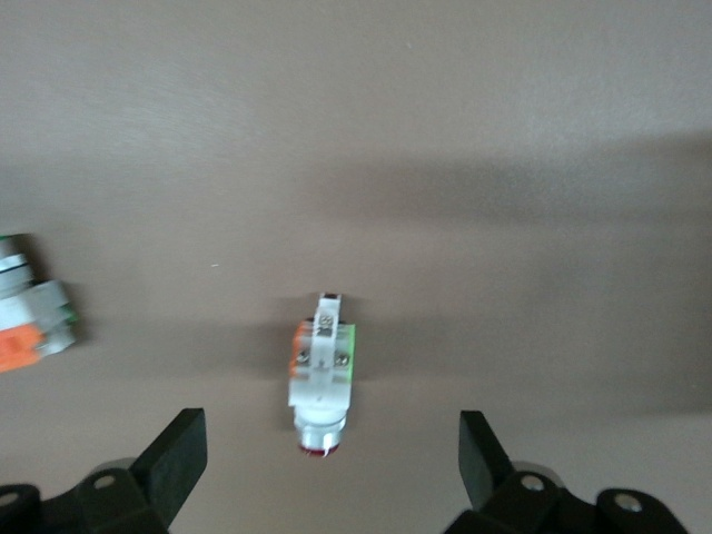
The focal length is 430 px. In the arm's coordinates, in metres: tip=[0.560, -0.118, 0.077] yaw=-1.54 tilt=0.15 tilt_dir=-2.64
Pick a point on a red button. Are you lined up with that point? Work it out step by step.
Red button: at (322, 373)
Going straight down, the gripper lands at: (331, 376)
Offset right in the picture ≈ -0.005 m
Offset up in the picture ≈ 0.002 m
Picture right, in the arm's axes = (cos(yaw), sin(yaw)) = (cos(-1.54), sin(-1.54)) = (0.031, -1.000)
Picture up, in the arm's axes = (-sin(yaw), cos(yaw)) = (1.000, 0.031)
Move = offset right · picture right + offset up · picture up = -0.005 · (0.031, -1.000) + 0.002 · (1.000, 0.031) = (0.002, 0.005) m
Goal = tip + move = (0.560, -0.118) + (0.002, 0.005) = (0.562, -0.113) m
Length of the move = √(0.002² + 0.005²) = 0.005 m
Lined up (within 0.02 m)? 0.005 < 0.02, so yes
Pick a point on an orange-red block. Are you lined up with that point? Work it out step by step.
Orange-red block: at (28, 323)
Going straight down, the gripper lands at: (331, 376)
Offset right in the picture ≈ -0.143 m
Offset up in the picture ≈ 0.030 m
Picture right, in the arm's axes = (cos(yaw), sin(yaw)) = (cos(-1.54), sin(-1.54)) = (0.031, -1.000)
Picture up, in the arm's axes = (-sin(yaw), cos(yaw)) = (1.000, 0.031)
Move = offset right · picture right + offset up · picture up = -0.143 · (0.031, -1.000) + 0.030 · (1.000, 0.031) = (0.026, 0.144) m
Goal = tip + move = (0.560, -0.118) + (0.026, 0.144) = (0.586, 0.026) m
Length of the move = √(0.026² + 0.144²) = 0.146 m
Lined up (within 0.02 m)? 0.146 ≥ 0.02, so no
